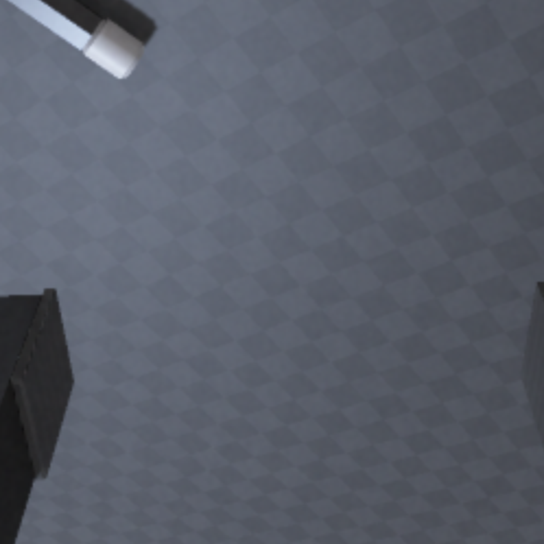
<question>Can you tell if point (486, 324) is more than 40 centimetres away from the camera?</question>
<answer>no</answer>
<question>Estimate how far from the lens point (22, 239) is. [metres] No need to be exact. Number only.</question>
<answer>0.23</answer>
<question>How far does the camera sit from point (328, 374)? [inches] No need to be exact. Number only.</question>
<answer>10</answer>
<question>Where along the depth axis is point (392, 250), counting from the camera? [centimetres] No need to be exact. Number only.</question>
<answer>21</answer>
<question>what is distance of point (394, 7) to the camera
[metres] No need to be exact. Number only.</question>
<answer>0.16</answer>
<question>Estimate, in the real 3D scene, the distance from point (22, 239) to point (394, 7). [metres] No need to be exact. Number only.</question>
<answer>0.11</answer>
